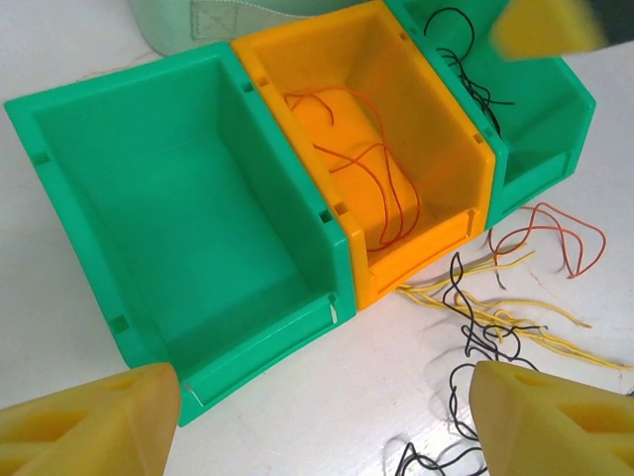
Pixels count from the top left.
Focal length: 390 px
Depth comparison of pixel (461,166) and pixel (565,120): the farther is pixel (565,120).
Measured from the camera, pixel (5,154) is 25 cm away.
In this image, the depth of pixel (145,376) is roughly 8 cm.
From the viewpoint of this photo, pixel (113,41) is 30 cm away.
The direct distance between pixel (5,154) and pixel (359,399) works out to 29 cm.
In this image, the depth of pixel (401,144) is roughly 31 cm.
Measured point to point, pixel (461,166) and pixel (565,120) are 12 cm apart.
The distance from the camera to pixel (359,399) is 26 cm.
